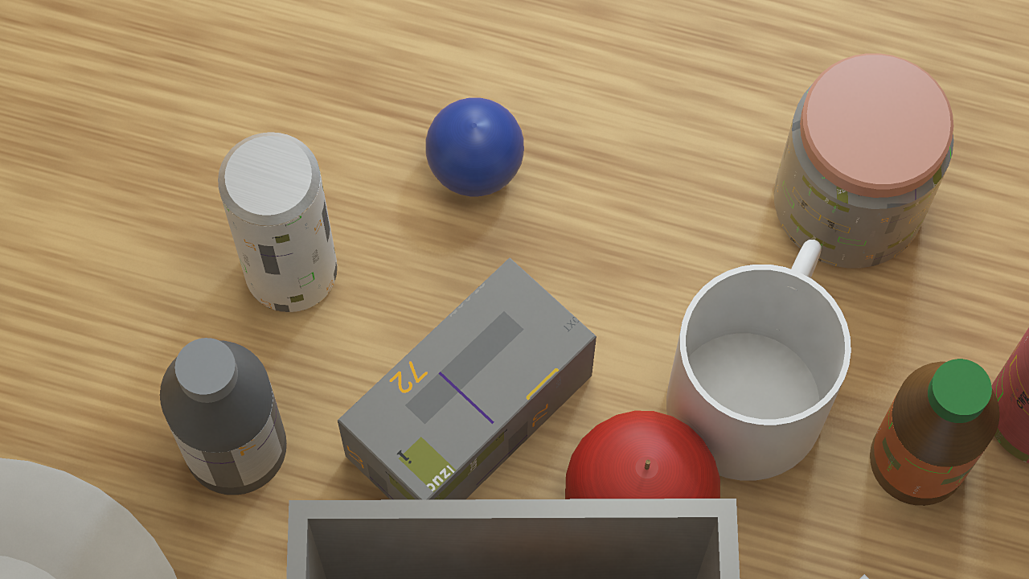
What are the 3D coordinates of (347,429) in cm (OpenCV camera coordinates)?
(-8.8, 7.3, 114.7)

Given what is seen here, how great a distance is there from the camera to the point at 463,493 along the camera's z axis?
118.5cm

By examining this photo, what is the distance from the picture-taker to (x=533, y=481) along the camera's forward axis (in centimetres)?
120.5

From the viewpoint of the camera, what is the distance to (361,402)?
115.2 centimetres

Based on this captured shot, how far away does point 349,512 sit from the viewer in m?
0.971

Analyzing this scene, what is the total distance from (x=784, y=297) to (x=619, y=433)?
119mm

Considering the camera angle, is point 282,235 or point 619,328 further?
point 619,328

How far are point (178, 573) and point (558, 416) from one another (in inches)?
8.91

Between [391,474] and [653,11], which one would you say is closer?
[391,474]

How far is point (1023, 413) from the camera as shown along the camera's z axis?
1156mm

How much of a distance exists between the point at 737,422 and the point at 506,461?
15.2 centimetres

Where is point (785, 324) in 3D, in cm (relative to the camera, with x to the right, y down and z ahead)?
(15.0, 1.9, 120.5)

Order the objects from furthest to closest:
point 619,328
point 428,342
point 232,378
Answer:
point 619,328, point 428,342, point 232,378

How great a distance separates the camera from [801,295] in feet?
3.804

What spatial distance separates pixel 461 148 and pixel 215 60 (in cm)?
17.8

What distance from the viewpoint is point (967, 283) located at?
1250mm

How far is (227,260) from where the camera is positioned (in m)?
1.253
